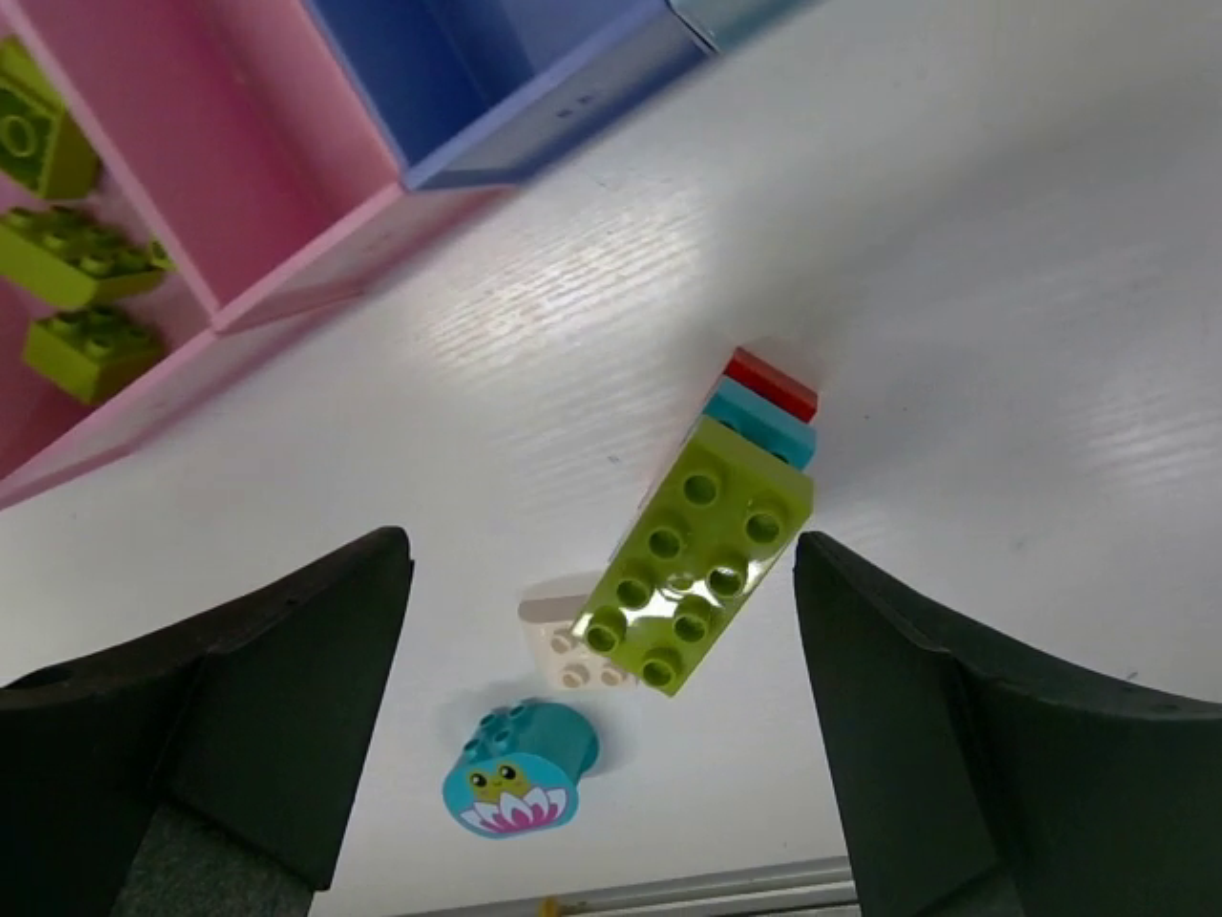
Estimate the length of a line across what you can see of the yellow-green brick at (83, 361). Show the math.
Physical span ≈ 3.8 cm
Endpoints: (65, 391), (117, 308)
Apparent span = √((117 − 65)² + (391 − 308)²) = 98 px
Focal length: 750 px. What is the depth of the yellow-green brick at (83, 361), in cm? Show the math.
Distance from the camera = focal length × physical span / apparent span = 750 × 3.8 / 98 = 29.1 cm
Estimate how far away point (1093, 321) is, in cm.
22.3
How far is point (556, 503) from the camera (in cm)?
28.8
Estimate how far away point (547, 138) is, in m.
0.215
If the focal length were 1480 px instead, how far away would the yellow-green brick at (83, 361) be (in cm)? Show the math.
Distance from the camera = focal length × physical span / apparent span = 1480 × 3.8 / 98 = 57.4 cm
